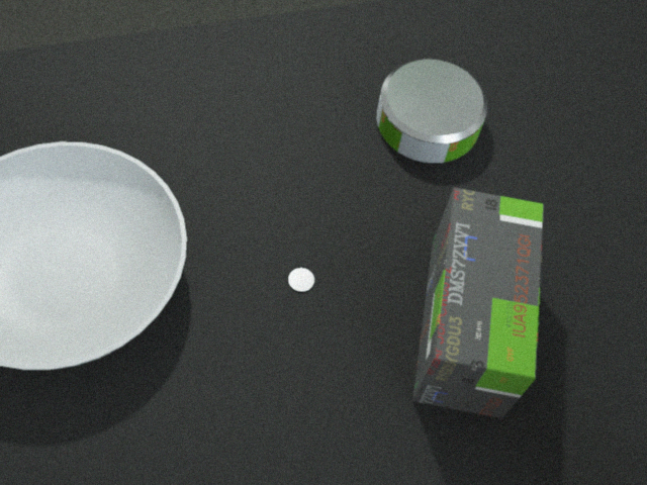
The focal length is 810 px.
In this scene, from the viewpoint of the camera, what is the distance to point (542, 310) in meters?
0.59

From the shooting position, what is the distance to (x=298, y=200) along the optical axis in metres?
0.63

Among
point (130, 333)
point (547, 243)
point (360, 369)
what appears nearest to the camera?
point (130, 333)

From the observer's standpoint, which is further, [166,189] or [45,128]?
[45,128]

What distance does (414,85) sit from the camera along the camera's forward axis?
2.119 feet

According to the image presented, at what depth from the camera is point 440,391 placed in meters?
0.53

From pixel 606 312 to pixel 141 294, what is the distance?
335 mm

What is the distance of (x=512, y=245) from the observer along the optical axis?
1.732ft

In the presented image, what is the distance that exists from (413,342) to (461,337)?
85 millimetres

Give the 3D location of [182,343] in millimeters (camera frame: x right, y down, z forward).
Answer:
(-97, 69, 562)

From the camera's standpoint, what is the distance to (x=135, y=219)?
0.59m

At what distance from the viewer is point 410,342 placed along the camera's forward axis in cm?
57.4

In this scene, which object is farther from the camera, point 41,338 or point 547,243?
point 547,243

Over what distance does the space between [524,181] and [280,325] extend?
0.760 ft

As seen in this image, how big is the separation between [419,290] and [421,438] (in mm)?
109

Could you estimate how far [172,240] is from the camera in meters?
0.57

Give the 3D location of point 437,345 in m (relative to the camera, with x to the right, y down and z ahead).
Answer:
(0.068, 0.062, 0.489)
